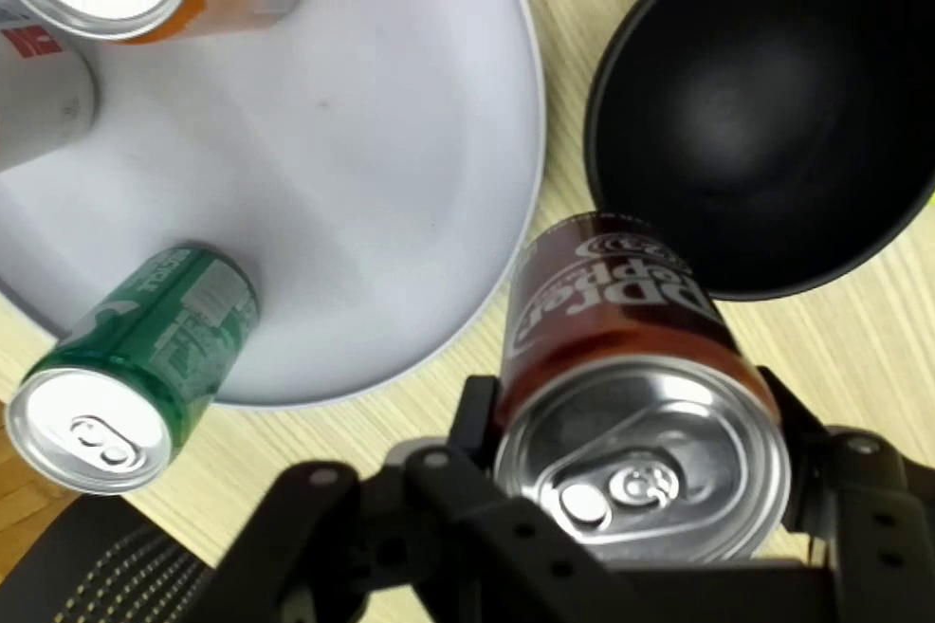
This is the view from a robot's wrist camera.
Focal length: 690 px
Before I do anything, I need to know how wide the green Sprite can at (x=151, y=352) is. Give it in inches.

about 2.2 inches

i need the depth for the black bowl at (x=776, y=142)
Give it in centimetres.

about 27.5 centimetres

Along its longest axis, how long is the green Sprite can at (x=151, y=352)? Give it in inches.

about 4.4 inches

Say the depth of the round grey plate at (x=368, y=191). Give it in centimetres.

about 29.9 centimetres

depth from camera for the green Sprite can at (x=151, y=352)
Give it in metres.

about 0.243 metres

